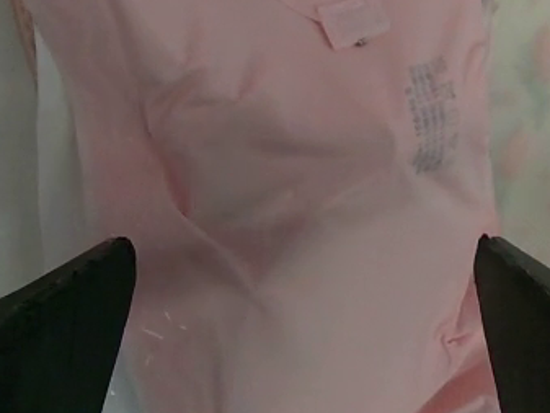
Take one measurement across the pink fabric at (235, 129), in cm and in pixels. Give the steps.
Physical size ≈ 13.6 cm
Opposite edges: (78, 134), (488, 122)
Size in the image = √((488 - 78)² + (134 - 122)²) = 410 px
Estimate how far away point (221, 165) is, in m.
0.184
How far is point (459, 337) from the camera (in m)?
0.260
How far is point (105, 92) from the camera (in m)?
0.174
